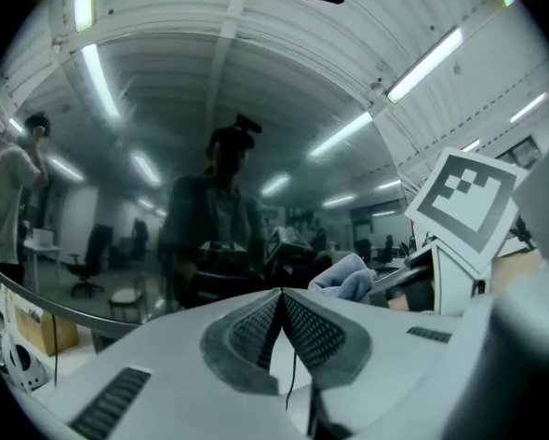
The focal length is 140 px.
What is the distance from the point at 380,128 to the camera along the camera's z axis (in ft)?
5.60

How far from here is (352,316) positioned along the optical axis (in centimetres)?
5.9

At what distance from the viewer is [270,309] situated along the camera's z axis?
91 millimetres

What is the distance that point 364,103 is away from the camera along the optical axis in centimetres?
136.2

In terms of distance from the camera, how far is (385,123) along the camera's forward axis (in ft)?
5.29

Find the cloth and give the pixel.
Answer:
(345, 281)
